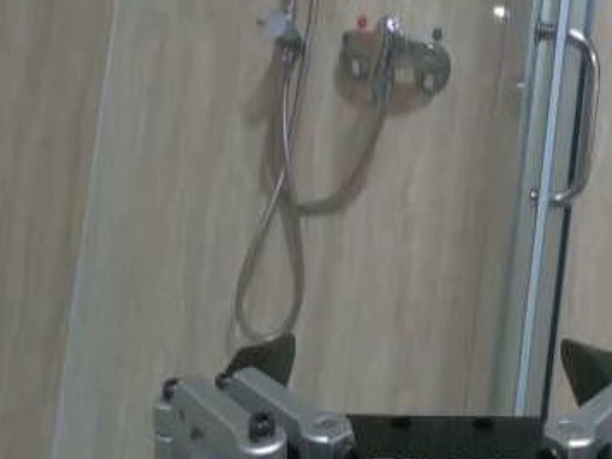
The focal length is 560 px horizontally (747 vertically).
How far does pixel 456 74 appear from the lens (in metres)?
1.006

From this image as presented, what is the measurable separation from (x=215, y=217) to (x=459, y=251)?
0.457 meters

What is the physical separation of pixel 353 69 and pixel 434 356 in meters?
0.422

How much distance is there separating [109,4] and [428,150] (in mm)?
646

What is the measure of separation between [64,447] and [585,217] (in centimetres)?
100.4

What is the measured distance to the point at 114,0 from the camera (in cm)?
114.2

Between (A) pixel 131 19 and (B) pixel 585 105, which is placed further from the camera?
(A) pixel 131 19

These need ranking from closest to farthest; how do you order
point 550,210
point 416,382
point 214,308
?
1. point 550,210
2. point 416,382
3. point 214,308

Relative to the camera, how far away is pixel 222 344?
42.69 inches

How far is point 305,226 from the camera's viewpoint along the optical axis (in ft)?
3.474

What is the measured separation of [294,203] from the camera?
106.4 cm

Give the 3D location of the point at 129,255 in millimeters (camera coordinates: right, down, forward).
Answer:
(-324, 33, 1128)

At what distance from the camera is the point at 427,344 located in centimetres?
100.7

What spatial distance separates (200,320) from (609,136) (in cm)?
78.9

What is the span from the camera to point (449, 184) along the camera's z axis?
3.296 ft

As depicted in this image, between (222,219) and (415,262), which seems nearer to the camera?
(415,262)

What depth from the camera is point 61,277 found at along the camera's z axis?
111.1cm

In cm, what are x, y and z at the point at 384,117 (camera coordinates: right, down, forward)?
(14.5, -15.6, 103.3)

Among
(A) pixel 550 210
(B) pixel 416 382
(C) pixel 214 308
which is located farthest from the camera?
(C) pixel 214 308

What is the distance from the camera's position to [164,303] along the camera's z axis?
1.110 metres

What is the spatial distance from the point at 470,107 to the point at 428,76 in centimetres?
8.8

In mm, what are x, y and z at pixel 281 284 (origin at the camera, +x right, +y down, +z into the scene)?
(-43, 74, 1065)

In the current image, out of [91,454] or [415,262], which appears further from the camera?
[91,454]
